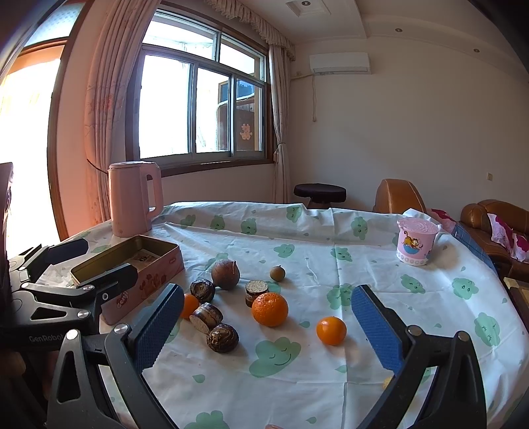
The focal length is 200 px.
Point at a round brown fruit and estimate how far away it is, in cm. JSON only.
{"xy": [224, 271], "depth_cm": 29.7}
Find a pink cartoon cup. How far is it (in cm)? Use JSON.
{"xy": [417, 233], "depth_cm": 33.2}
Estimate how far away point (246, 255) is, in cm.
42.4
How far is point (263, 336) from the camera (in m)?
0.224
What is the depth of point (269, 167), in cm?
245.3
